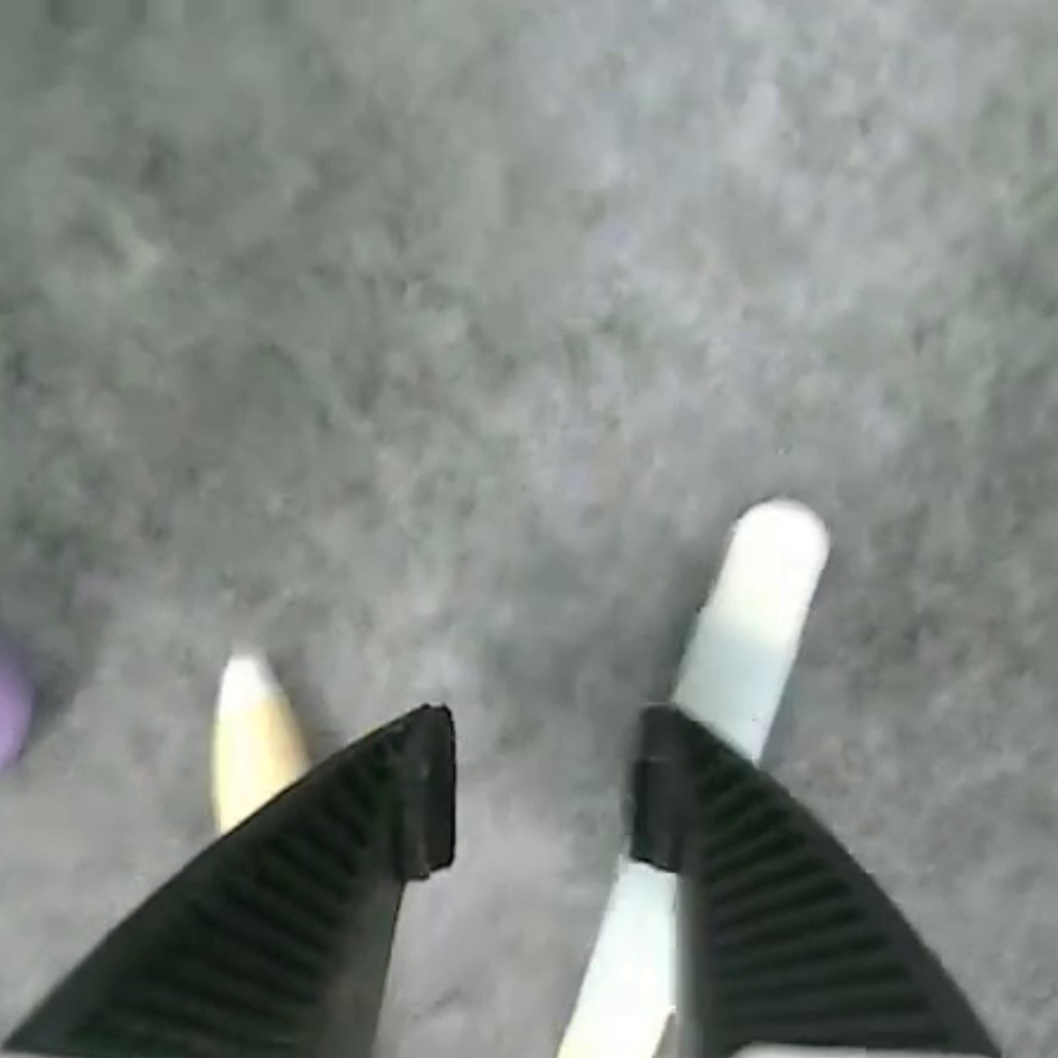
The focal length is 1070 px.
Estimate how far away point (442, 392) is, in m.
0.127
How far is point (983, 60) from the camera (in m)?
0.125
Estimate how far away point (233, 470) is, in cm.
12.7
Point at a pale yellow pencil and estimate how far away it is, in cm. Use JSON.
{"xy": [250, 736], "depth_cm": 13.0}
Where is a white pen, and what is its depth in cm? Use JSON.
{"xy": [727, 653], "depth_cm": 13.4}
